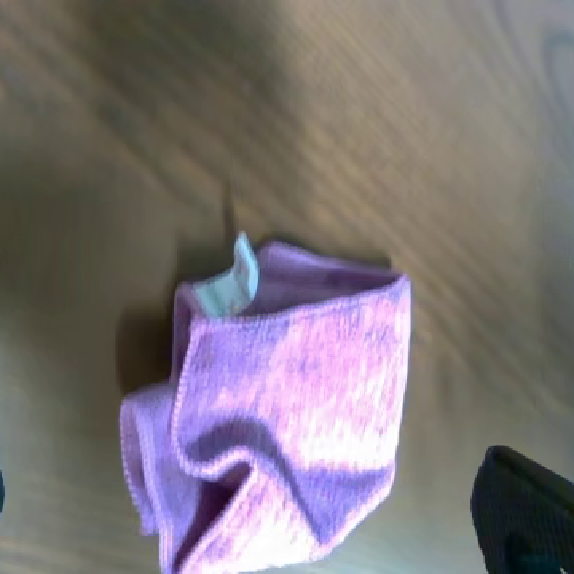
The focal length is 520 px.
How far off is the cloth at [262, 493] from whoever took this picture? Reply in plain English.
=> Relative to the camera, the cloth sits at a depth of 7.8 inches.
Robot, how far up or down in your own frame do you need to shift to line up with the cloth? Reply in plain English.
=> In the tool frame, the up-or-down offset from the tool line to the cloth is 3.4 inches down.
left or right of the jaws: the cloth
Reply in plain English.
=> Relative to my fingers, the cloth is on my right.
